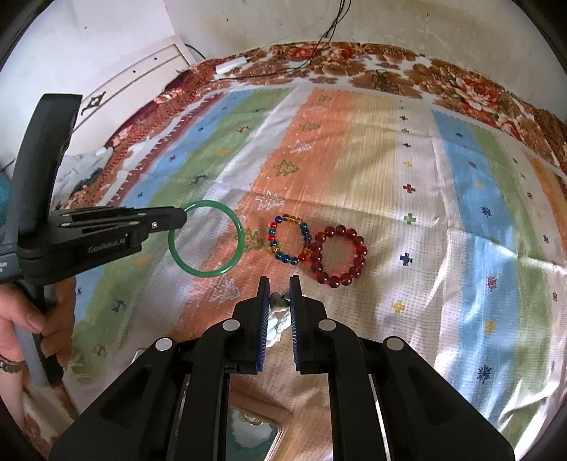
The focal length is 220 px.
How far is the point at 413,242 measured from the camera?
0.23 meters

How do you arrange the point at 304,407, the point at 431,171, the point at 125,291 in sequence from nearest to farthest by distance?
the point at 304,407
the point at 125,291
the point at 431,171

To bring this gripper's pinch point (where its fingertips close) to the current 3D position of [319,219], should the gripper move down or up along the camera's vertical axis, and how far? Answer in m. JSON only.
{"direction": "up", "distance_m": 0.053}

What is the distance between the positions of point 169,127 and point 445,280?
0.72 m

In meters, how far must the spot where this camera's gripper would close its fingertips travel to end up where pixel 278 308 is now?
0.02

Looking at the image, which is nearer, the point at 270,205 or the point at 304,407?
the point at 304,407

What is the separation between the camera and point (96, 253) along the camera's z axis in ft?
0.26

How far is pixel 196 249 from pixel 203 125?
0.37 meters

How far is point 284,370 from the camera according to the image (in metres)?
0.18

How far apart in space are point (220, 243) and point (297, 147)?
0.702 ft

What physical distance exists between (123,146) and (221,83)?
1.390 feet

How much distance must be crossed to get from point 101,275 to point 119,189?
239mm

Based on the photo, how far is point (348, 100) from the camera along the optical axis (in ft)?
1.44

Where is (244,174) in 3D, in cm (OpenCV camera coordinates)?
(-6.2, -9.4, 34.4)

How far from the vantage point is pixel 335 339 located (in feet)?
0.23

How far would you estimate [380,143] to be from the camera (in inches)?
13.23

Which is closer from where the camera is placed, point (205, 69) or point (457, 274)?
point (457, 274)

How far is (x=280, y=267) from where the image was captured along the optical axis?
245mm

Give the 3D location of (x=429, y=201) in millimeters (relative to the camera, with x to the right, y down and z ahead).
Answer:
(205, -42, 252)

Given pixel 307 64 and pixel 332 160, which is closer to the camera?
pixel 332 160

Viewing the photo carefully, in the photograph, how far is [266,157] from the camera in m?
0.36

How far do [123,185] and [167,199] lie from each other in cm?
20.1

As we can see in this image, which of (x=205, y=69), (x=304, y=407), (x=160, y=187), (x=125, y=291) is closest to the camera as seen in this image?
(x=304, y=407)

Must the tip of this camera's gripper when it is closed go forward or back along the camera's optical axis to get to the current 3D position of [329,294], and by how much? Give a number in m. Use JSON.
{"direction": "forward", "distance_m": 0.089}

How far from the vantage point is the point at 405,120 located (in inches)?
14.66

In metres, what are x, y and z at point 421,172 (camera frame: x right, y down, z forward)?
(0.221, -0.095, 0.285)

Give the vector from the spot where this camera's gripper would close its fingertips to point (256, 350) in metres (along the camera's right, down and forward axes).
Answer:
(-0.010, 0.005, -0.060)
